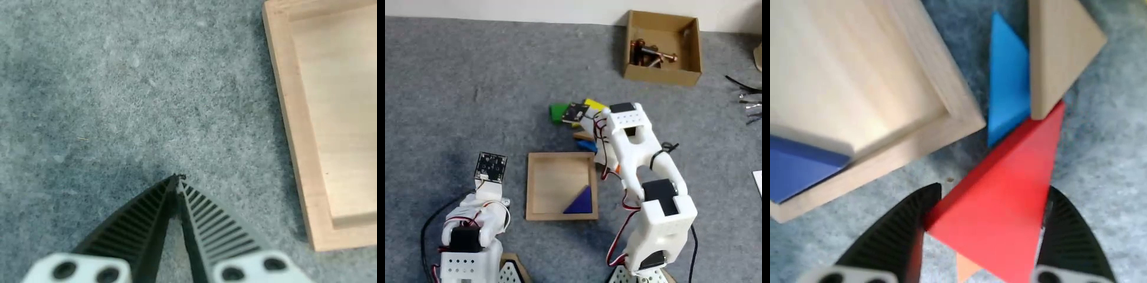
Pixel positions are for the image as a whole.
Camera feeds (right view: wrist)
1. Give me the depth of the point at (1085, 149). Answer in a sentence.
The depth of the point at (1085, 149) is 11.3 cm.
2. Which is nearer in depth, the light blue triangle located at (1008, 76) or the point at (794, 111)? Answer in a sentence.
Comparing the light blue triangle located at (1008, 76) with the point at (794, 111), the nearer to the camera is the light blue triangle located at (1008, 76).
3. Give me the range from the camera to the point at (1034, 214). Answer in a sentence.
The depth at the point at (1034, 214) is 11.1 cm.
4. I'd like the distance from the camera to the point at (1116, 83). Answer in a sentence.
The distance from the camera to the point at (1116, 83) is 10.0 cm.
